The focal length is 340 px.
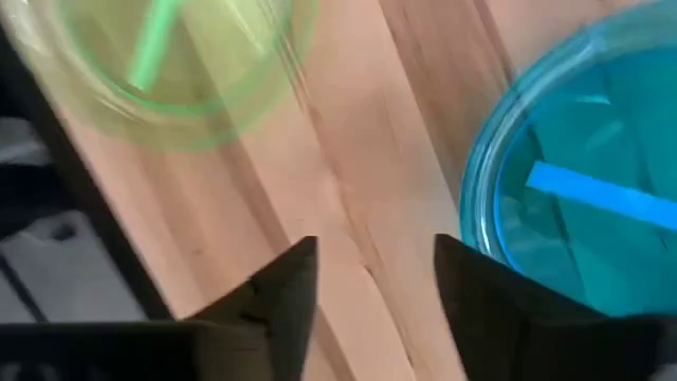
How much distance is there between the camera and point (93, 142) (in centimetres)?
18.9

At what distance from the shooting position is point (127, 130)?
184 mm

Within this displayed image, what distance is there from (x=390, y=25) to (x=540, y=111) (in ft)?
0.244

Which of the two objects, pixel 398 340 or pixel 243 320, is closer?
pixel 243 320

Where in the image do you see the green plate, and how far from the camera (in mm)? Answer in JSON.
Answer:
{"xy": [169, 65], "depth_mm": 170}

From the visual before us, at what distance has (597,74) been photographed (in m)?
0.140

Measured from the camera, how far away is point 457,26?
14.4 cm

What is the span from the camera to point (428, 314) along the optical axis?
185mm

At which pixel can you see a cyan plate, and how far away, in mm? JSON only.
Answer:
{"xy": [592, 179], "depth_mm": 151}

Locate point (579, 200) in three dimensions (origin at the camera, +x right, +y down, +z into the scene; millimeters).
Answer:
(107, 4, 155)

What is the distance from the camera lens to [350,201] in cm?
17.4

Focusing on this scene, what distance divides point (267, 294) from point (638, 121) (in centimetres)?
16.5

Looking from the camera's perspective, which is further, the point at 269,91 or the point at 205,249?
the point at 205,249

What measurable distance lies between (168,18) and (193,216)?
0.332 feet

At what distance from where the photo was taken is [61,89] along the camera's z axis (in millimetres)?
183

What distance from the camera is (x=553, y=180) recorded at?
154 millimetres

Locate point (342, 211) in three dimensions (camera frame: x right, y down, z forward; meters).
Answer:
(-0.001, 0.010, 0.176)

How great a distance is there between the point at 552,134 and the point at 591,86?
0.078ft

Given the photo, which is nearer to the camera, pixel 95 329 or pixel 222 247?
pixel 95 329
